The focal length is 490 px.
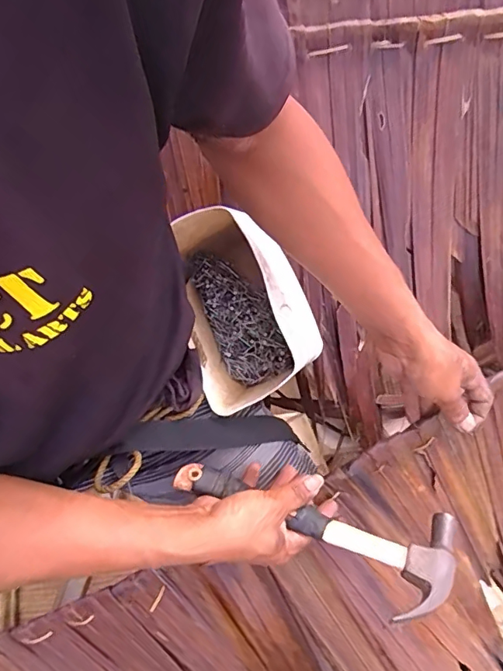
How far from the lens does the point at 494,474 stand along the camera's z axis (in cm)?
58.5

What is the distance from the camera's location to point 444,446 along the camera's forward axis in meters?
0.532

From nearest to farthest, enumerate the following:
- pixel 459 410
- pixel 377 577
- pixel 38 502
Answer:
1. pixel 38 502
2. pixel 459 410
3. pixel 377 577

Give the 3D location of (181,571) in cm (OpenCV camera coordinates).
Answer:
(-7.3, 24.5, 50.8)

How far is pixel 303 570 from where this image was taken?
50.3cm

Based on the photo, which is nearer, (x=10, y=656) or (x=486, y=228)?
(x=10, y=656)

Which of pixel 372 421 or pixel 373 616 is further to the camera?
pixel 372 421

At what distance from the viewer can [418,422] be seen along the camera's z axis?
0.515 meters

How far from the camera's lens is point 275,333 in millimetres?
568

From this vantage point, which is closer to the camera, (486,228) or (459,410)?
(459,410)

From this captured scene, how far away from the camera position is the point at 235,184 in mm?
396

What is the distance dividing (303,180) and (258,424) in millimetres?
269

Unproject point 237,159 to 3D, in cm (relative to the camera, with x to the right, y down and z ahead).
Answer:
(-1.0, -13.5, 37.6)

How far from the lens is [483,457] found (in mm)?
567

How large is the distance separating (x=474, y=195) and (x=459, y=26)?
189 mm

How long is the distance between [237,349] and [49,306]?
0.343 m

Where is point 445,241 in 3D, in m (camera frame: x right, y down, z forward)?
(0.253, -0.122, 0.637)

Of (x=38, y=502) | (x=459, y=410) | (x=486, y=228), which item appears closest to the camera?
(x=38, y=502)

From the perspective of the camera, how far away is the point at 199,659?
0.554 metres

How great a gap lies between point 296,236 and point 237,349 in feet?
0.653

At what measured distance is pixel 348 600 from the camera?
1.650 ft

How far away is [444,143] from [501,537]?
0.494 m

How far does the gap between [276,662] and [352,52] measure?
68.5cm
